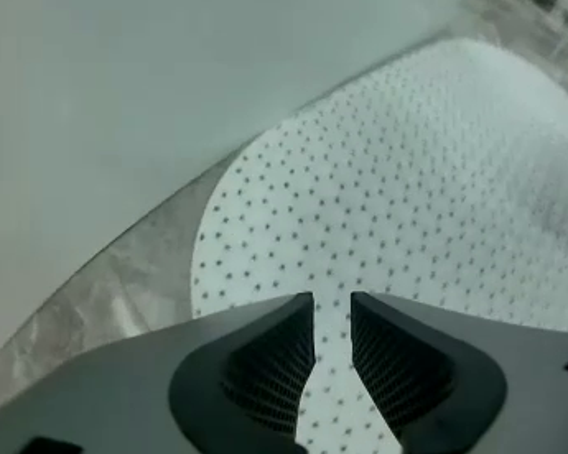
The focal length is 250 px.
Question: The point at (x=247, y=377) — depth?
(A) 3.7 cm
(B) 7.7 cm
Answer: B

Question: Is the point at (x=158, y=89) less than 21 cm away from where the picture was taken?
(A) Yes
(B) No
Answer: A

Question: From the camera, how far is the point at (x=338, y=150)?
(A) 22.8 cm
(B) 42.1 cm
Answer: A

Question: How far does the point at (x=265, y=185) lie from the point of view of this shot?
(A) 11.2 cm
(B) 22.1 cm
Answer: B

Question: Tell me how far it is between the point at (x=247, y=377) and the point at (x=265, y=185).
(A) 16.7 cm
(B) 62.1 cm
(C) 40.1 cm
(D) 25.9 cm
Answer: A

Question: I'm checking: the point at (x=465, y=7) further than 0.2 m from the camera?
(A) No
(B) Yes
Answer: B

